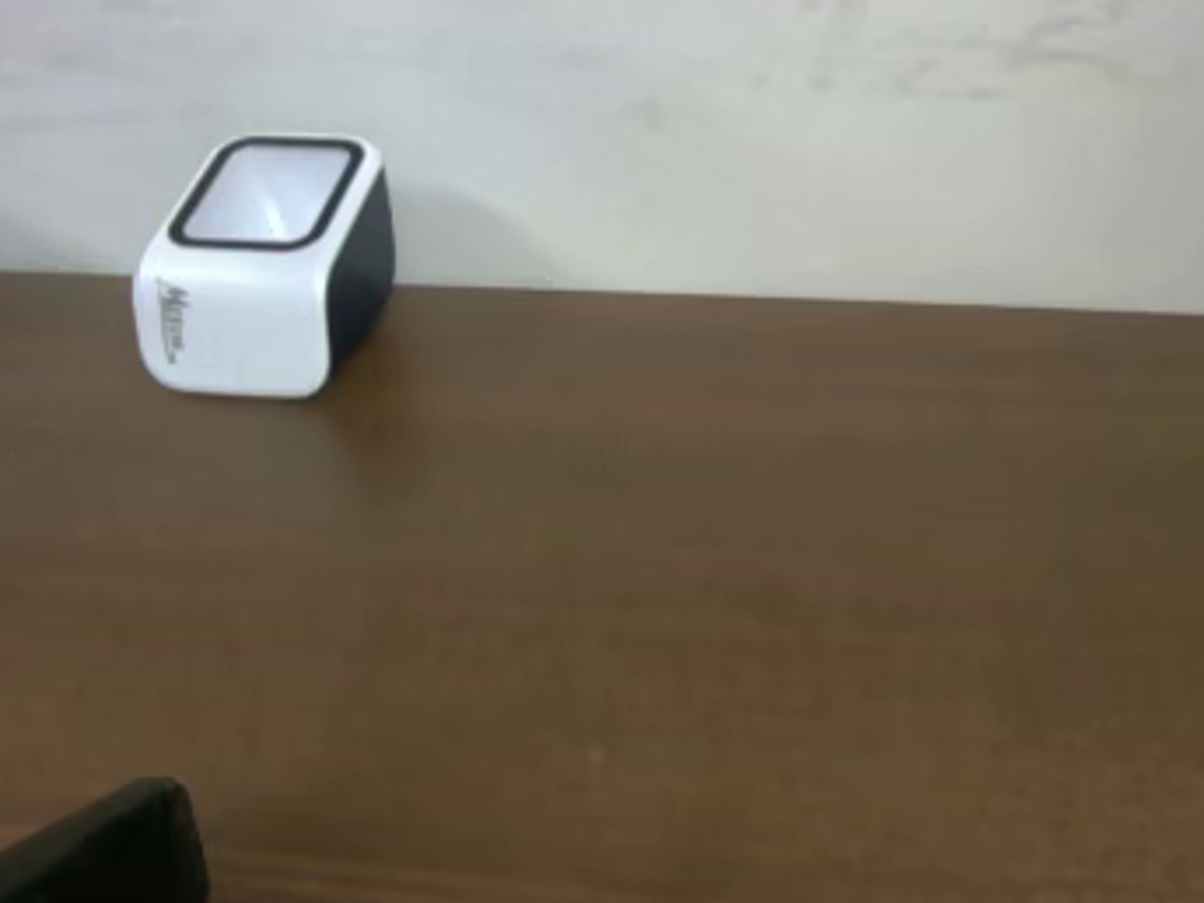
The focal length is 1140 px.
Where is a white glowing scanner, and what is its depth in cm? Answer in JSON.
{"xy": [271, 260], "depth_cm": 49.9}
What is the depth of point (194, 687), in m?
0.356
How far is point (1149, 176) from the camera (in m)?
0.587
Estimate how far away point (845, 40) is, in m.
0.564
